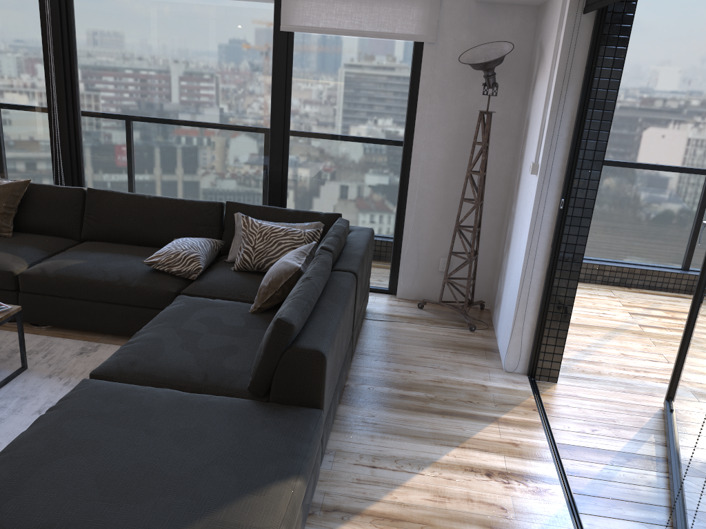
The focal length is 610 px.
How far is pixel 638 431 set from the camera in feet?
10.2

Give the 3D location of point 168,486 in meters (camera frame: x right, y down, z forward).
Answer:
(-0.55, 0.64, 1.83)

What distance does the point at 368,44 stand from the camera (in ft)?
13.5

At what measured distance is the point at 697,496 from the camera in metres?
2.23

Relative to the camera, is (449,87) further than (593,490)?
Yes

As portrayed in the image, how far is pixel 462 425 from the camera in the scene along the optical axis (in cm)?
298

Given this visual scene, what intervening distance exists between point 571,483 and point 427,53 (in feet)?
9.01

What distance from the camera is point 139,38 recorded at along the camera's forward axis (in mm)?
4284

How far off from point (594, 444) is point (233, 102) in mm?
3186

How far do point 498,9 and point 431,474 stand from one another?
2.88 meters

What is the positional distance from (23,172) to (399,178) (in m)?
2.90

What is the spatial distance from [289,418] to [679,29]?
132ft

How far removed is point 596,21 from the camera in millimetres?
2903

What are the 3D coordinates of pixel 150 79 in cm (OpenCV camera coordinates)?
(-144, -139, 436)

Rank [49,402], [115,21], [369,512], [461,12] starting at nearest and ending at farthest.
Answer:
[369,512], [49,402], [461,12], [115,21]

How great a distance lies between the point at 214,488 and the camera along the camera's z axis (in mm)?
1847

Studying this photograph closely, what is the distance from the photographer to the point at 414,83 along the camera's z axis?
13.5 feet

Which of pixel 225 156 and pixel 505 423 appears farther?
pixel 225 156

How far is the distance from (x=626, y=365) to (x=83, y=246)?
3551 mm

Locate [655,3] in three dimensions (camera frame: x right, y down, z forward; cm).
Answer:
(1727, -1544, 3492)

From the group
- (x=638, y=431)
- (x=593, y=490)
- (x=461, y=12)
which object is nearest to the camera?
(x=593, y=490)

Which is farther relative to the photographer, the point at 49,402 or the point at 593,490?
the point at 49,402

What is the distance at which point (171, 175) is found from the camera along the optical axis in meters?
4.57
